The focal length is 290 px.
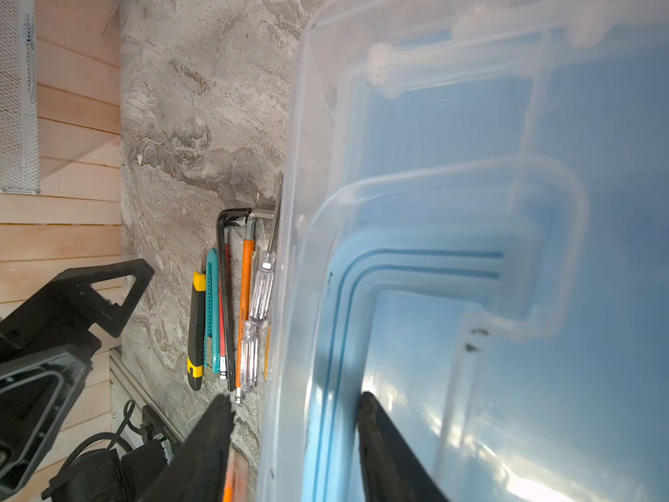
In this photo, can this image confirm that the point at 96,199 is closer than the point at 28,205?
No

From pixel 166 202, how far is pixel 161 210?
0.018 m

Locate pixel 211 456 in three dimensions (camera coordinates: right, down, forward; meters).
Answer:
(-0.029, 0.046, 0.065)

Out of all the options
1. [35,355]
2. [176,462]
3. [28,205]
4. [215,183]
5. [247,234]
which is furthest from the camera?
[28,205]

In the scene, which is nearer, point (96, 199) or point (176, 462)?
point (176, 462)

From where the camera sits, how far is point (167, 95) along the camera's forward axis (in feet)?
1.276

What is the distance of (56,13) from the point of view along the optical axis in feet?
1.476

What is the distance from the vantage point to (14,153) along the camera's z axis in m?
0.356

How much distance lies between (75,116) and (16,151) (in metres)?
0.182

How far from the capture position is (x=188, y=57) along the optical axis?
0.350m

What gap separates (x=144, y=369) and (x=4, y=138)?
1.339 feet

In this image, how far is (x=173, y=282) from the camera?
410mm

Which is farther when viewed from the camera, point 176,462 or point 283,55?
point 283,55

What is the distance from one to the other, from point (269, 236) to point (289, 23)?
7.26 inches

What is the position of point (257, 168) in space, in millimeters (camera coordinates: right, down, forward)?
(-81, -81, 289)

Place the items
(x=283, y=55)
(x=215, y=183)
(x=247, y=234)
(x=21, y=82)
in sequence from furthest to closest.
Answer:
1. (x=21, y=82)
2. (x=215, y=183)
3. (x=247, y=234)
4. (x=283, y=55)

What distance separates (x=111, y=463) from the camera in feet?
1.149

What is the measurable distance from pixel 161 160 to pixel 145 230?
0.124 meters

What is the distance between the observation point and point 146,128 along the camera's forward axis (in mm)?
435

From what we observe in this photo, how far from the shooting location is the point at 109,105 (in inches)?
21.31

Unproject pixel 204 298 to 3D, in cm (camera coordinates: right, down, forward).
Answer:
(-16.5, 5.6, 34.3)

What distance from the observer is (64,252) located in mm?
514

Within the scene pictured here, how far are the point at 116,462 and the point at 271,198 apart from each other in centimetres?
40.4
